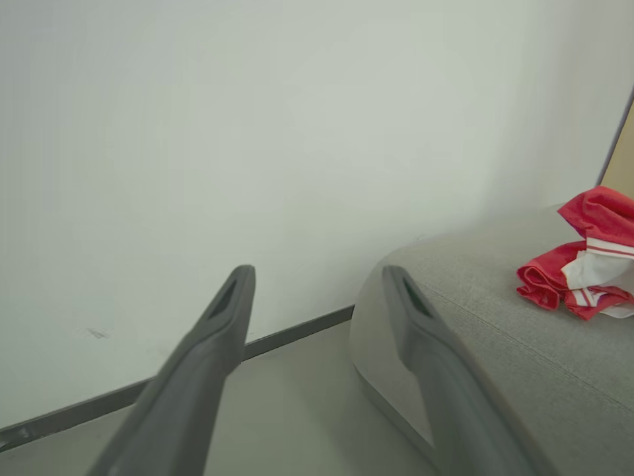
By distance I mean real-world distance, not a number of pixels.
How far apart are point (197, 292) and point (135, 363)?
0.183m

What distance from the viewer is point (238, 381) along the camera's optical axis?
0.733 meters

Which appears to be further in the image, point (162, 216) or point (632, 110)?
point (632, 110)

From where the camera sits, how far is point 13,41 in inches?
15.15

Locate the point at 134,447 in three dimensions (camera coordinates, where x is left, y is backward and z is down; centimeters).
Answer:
(3.1, -5.6, 3.6)

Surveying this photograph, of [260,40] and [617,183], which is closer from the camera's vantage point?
[260,40]

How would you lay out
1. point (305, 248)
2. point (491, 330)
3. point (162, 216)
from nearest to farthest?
point (491, 330) < point (162, 216) < point (305, 248)

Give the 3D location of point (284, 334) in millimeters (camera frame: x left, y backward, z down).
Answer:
(81, -838, 246)

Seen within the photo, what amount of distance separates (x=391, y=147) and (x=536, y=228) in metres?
0.361

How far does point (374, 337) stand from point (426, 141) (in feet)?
1.768

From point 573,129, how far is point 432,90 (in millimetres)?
902

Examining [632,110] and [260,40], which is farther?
[632,110]

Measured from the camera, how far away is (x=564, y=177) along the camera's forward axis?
1.395 metres

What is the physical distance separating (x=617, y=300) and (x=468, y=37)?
0.689m

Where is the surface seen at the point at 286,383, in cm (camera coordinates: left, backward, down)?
(6.8, -73.6, 32.5)

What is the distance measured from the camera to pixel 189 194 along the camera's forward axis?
0.579m

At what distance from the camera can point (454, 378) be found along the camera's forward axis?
6.2 cm

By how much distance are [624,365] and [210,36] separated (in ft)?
2.260

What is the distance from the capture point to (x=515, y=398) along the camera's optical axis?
37.2cm

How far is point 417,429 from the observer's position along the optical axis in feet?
1.668

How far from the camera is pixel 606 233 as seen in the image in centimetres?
36.5

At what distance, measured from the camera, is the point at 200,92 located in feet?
1.712

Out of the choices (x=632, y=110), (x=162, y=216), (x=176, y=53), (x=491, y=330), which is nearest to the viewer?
(x=491, y=330)
